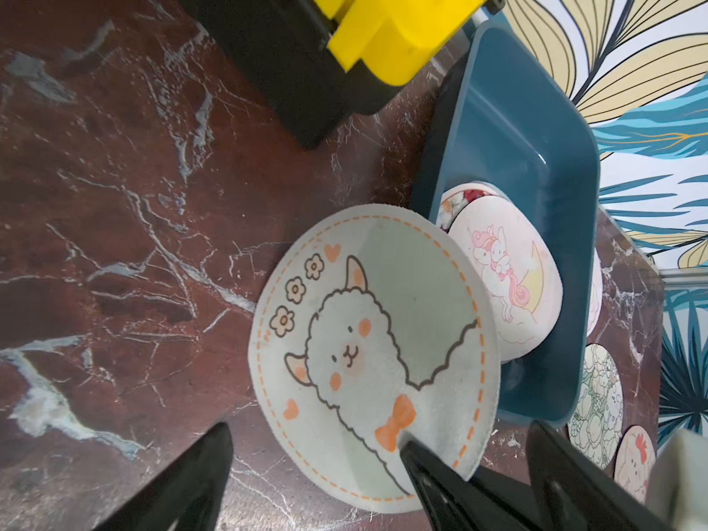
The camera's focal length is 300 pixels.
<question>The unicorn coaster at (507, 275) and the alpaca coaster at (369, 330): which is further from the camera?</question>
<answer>the unicorn coaster</answer>
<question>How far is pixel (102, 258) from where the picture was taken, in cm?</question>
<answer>approximately 20.0 centimeters</answer>
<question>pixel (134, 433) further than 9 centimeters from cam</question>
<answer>yes</answer>
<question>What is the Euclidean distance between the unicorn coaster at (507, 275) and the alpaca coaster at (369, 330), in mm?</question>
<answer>approximately 230 millimeters</answer>
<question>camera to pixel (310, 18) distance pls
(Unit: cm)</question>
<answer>approximately 13.0 centimeters</answer>
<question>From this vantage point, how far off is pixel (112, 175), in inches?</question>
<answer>approximately 8.1 inches</answer>
